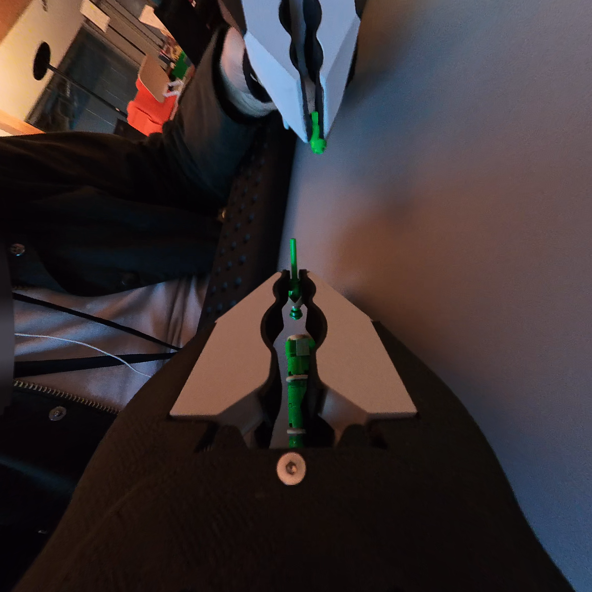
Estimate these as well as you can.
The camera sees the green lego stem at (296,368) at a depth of 5 in.
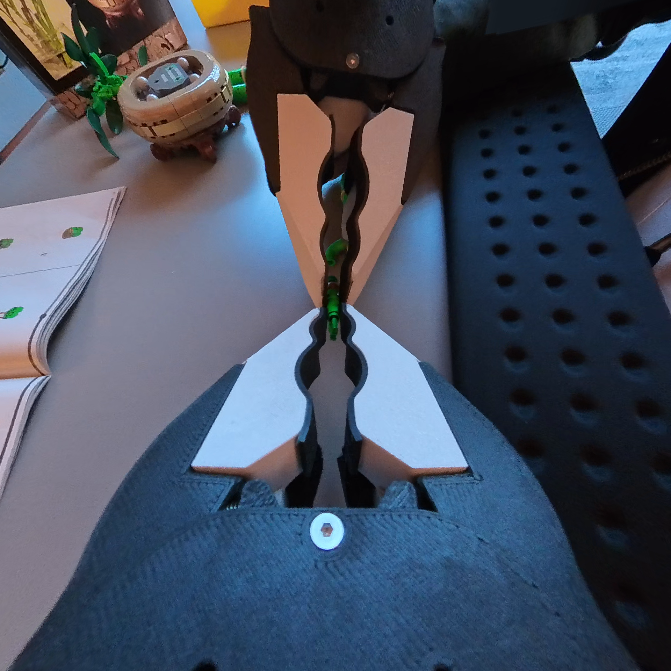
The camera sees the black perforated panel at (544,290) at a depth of 6 in.
